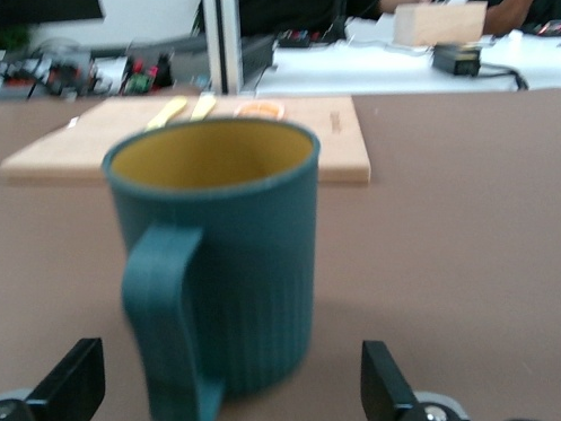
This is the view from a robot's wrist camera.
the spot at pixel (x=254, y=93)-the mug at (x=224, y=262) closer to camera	The mug at (x=224, y=262)
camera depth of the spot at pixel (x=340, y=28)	47.6 inches
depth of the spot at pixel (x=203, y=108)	20.2 inches
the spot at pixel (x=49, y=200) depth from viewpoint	13.8 inches
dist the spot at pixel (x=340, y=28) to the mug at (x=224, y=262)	47.3 inches
